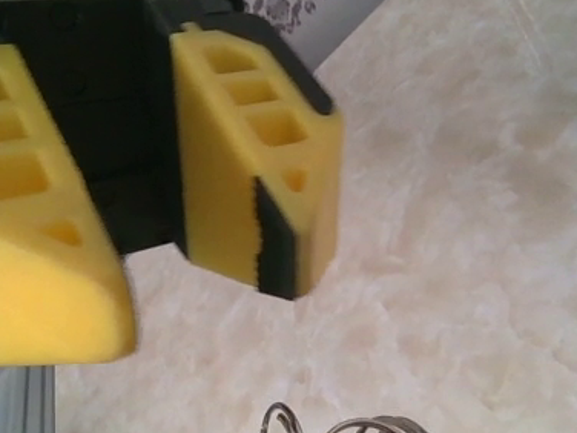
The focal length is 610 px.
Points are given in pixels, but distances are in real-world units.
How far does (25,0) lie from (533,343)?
0.963ft

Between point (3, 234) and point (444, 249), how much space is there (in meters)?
0.357

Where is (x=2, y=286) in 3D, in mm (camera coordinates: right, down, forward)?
(-42, 10, 88)

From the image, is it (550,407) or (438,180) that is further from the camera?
(438,180)

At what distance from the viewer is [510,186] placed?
15.99 inches

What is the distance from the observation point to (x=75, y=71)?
0.144 metres

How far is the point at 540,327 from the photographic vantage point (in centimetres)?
32.7

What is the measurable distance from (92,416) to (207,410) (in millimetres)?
169

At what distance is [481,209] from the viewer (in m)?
0.411

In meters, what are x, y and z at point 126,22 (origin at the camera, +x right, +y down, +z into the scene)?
(-0.038, -0.046, 0.145)

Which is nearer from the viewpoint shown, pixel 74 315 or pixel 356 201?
pixel 74 315

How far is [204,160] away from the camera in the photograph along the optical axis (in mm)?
128

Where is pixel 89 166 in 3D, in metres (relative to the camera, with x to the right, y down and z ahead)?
(-0.051, -0.013, 0.156)

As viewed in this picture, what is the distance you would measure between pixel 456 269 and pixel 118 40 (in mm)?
299

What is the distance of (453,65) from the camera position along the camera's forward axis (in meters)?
0.541

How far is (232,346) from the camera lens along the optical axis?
0.499m

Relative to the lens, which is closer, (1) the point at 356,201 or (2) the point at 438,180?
(2) the point at 438,180

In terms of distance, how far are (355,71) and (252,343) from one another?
0.326 meters

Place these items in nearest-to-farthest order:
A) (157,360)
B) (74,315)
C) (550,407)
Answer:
(74,315)
(550,407)
(157,360)

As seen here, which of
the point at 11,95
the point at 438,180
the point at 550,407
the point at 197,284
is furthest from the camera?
the point at 197,284

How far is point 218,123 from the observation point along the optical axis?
117mm

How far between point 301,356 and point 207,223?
31.8 cm

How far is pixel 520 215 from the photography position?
0.384m
